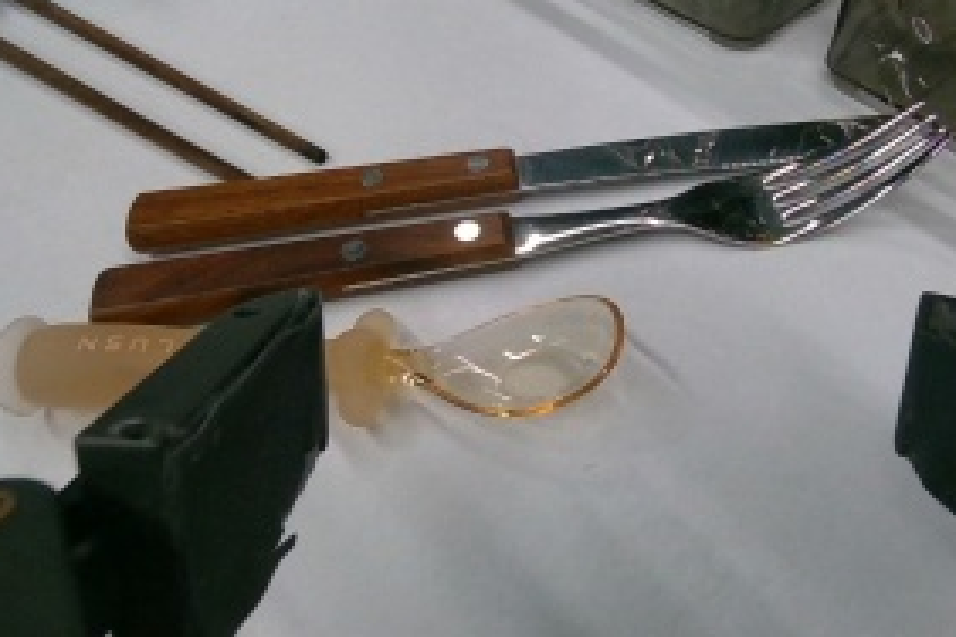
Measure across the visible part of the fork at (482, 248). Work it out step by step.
Real size ≈ 18.8 cm
Endpoints: (124, 321), (932, 158)
Size in pixels = sqrt((932 - 124)^2 + (321 - 158)^2) = 824 px
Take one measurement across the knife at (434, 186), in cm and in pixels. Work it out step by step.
Real size ≈ 18.6 cm
Endpoints: (125, 225), (855, 134)
Size in pixels = sqrt((855 - 125)^2 + (225 - 134)^2) = 736 px
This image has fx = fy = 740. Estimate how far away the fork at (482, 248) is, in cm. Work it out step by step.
Depth = focal length * real size / size in pixels = 740 * 18.8 / 824 = 16.9 cm
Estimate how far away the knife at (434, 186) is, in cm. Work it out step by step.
Depth = focal length * real size / size in pixels = 740 * 18.6 / 736 = 18.7 cm
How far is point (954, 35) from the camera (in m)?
0.18
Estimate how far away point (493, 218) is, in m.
0.17
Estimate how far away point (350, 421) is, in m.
0.15
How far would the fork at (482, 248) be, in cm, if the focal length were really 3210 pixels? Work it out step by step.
Depth = focal length * real size / size in pixels = 3210 * 18.8 / 824 = 73.2 cm
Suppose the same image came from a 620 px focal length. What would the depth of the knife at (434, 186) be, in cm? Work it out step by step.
Depth = focal length * real size / size in pixels = 620 * 18.6 / 736 = 15.7 cm
